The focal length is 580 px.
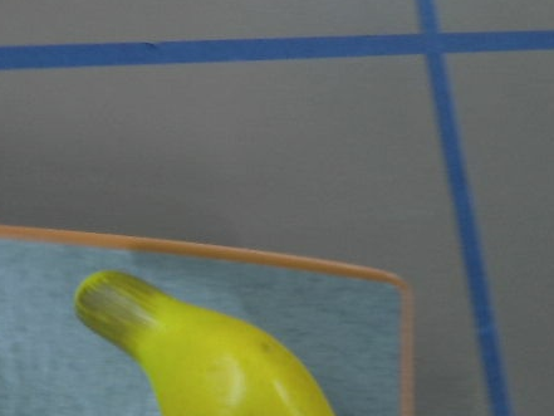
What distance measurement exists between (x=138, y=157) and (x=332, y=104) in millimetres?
94

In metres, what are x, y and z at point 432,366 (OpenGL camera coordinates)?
(0.072, -0.074, -0.274)

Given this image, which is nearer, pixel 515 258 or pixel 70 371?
pixel 70 371

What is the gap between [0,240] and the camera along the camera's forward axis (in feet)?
0.565

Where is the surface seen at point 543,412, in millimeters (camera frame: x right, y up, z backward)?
(129, -100, -287)

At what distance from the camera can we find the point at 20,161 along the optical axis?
0.768 ft

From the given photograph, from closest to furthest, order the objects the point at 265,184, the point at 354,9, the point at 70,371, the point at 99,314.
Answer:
the point at 99,314 < the point at 70,371 < the point at 265,184 < the point at 354,9

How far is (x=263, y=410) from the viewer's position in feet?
0.405

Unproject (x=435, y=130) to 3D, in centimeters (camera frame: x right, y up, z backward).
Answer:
(7.7, 3.8, -29.2)

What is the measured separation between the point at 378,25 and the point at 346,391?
181 mm

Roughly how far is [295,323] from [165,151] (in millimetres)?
104

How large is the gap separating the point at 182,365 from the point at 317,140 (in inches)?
6.35

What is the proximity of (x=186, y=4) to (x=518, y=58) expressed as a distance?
17.3 cm

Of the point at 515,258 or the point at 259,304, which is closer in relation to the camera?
the point at 259,304

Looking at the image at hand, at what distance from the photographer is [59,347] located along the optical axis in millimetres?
176

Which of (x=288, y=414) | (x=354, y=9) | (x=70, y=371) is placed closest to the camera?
(x=288, y=414)

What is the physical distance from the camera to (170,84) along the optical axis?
257mm

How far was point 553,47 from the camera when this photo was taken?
1.048 feet

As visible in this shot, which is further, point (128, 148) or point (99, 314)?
point (128, 148)

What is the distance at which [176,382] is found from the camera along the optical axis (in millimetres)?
131

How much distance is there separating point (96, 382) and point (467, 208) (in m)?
0.195

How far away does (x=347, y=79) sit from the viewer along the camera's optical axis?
28.2 centimetres

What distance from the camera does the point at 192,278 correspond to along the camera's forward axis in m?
0.183
